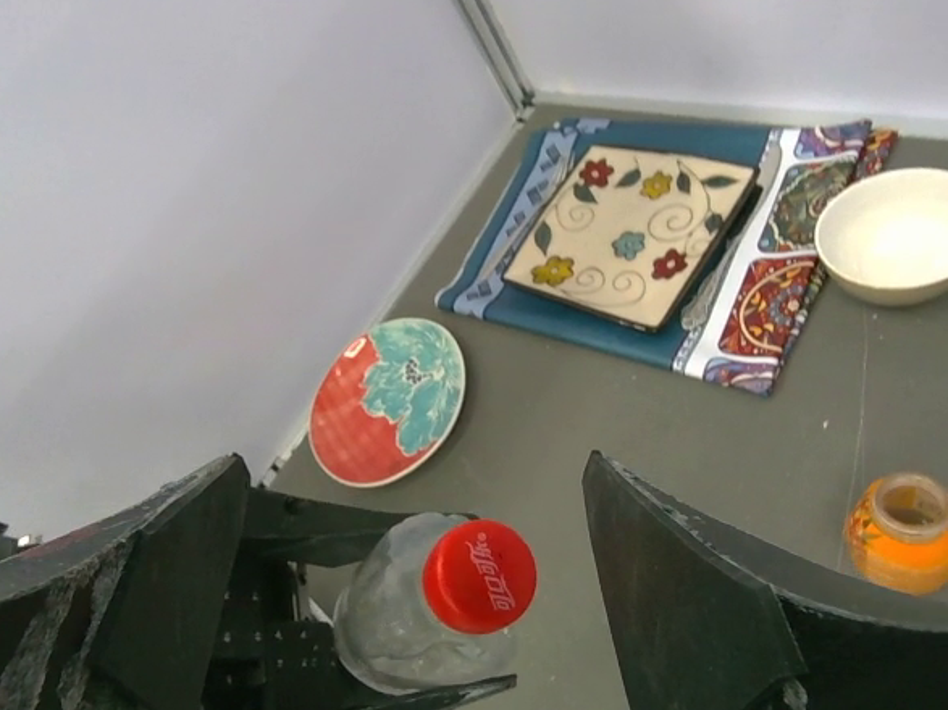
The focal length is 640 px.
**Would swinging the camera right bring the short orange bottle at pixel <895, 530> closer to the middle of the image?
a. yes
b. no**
a

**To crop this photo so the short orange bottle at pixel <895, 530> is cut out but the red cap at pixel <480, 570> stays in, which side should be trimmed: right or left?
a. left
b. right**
b

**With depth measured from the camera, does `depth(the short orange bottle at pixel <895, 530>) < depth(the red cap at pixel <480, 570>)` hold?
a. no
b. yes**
a

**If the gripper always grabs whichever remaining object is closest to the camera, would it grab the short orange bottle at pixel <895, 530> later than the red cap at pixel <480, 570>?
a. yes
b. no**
a

